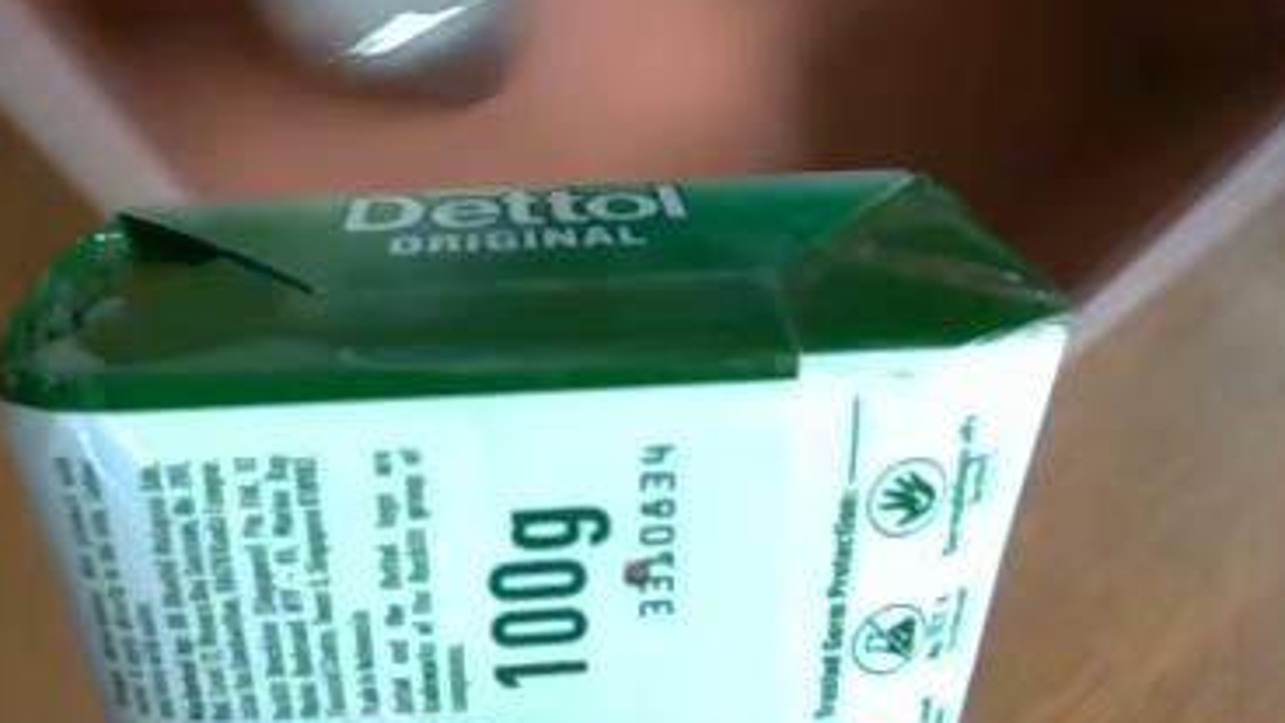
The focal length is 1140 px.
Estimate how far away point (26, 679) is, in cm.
32.1
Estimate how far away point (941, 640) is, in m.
0.062
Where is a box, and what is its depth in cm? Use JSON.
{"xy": [525, 473], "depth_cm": 5.5}
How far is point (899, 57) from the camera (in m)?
0.285
